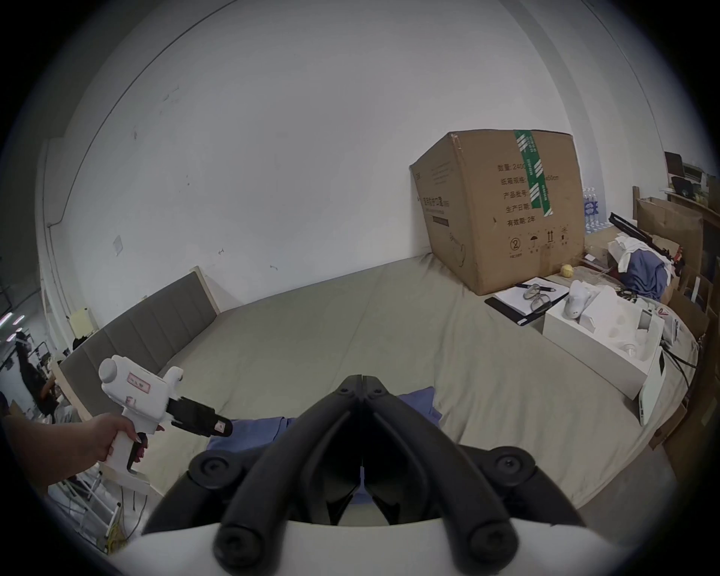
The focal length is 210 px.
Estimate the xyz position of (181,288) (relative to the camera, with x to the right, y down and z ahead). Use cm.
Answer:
(-112.7, 0.1, 104.3)

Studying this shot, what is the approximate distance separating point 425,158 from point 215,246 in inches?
51.85

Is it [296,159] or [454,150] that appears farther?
[296,159]

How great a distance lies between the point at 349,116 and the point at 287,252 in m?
0.86

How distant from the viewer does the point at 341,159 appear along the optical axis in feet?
3.29

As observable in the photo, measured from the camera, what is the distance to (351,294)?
904mm

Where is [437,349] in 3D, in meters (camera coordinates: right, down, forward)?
(0.178, 0.140, 0.459)

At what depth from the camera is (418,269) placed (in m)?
0.96

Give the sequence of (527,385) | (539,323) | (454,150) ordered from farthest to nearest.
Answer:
(454,150) → (539,323) → (527,385)

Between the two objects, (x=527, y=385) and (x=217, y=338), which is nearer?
(x=527, y=385)

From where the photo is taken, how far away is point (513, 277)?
573 mm

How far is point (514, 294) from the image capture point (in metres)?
0.52

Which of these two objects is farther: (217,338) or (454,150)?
(217,338)

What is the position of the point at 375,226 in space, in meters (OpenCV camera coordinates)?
(0.085, -0.339, 1.138)

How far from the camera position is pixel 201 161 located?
0.97 meters

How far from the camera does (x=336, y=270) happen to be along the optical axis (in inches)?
48.57

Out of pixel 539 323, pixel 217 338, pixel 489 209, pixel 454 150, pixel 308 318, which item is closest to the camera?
pixel 539 323

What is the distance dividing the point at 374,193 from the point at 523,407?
43.22 inches

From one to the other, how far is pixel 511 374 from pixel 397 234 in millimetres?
953

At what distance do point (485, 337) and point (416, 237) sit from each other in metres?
0.82

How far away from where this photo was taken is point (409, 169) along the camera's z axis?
3.322 feet

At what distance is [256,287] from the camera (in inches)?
50.79

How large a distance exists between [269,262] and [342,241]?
46.8 cm
